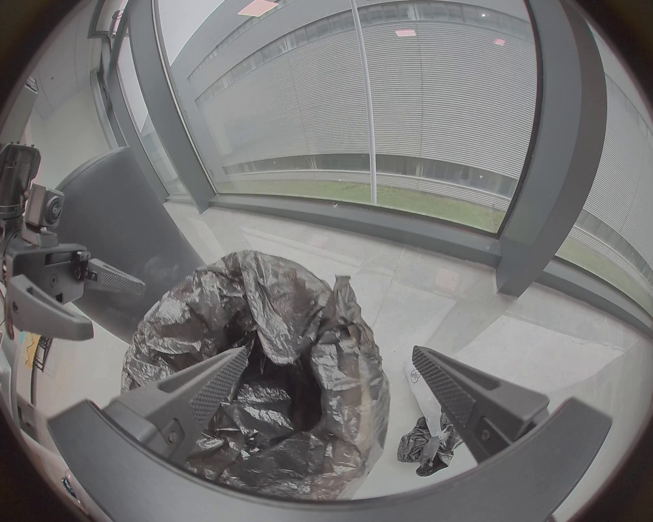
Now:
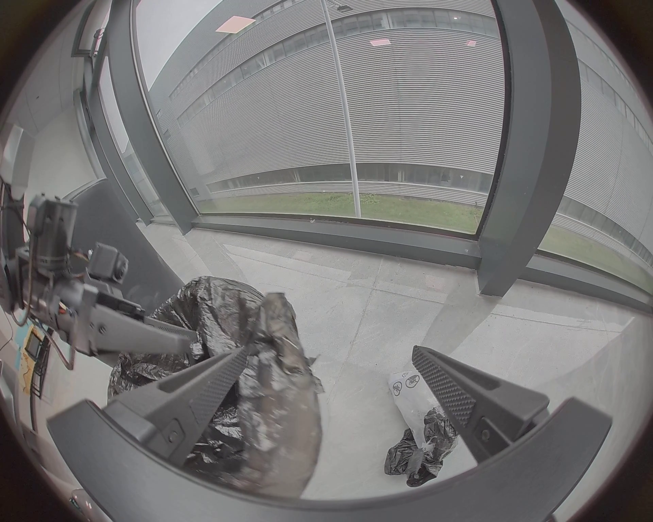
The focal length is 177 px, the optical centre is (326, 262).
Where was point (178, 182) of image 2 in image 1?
[196, 162]
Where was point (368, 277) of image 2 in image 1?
[389, 265]
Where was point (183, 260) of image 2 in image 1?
[199, 239]
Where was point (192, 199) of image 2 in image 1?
[210, 179]
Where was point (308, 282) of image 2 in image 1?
[328, 266]
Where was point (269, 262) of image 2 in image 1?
[287, 245]
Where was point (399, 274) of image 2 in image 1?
[419, 265]
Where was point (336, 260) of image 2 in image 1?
[357, 246]
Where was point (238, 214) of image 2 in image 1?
[256, 196]
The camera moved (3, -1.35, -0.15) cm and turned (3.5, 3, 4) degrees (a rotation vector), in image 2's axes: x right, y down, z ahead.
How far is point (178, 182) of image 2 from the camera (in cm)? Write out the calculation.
Same point in image 1: (196, 162)
Lens distortion: too large to triangulate
Depth by eye ~ 80.6 cm
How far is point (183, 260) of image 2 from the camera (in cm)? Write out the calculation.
Same point in image 1: (199, 239)
Lens distortion: too large to triangulate
Depth by eye ~ 71.5 cm
